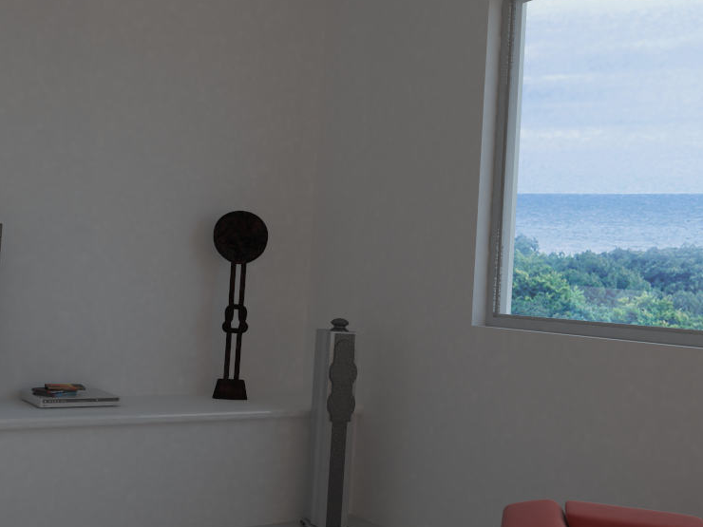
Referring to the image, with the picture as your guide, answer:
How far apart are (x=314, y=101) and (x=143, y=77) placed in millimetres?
1232

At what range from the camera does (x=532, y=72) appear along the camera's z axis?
439 cm

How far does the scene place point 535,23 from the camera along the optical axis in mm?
4399

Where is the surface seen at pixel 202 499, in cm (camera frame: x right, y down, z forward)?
(-80, 126, 448)

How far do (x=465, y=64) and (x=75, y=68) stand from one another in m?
2.16

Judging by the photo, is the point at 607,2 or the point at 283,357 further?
the point at 283,357

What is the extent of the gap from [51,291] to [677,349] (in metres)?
3.16

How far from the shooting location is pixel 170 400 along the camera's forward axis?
15.7ft

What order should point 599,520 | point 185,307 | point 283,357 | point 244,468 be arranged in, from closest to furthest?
point 599,520
point 244,468
point 185,307
point 283,357

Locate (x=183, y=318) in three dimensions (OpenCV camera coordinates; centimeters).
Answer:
(-102, 33, 506)

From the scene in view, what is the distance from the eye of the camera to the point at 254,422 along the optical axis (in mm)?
4676

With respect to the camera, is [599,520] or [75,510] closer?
[599,520]

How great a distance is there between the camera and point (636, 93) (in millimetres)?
3899

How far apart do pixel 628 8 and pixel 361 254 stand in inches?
81.4

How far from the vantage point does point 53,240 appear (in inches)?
180

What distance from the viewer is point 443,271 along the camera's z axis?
15.2 feet

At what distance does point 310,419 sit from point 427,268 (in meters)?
1.12

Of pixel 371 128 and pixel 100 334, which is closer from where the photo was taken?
pixel 100 334

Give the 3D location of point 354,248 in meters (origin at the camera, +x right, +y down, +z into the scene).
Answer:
(0.02, -0.09, 5.25)

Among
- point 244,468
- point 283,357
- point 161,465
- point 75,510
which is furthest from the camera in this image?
point 283,357

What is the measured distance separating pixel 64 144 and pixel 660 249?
312 centimetres

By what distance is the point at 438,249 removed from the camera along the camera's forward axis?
4.66 m

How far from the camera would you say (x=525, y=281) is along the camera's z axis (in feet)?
14.2
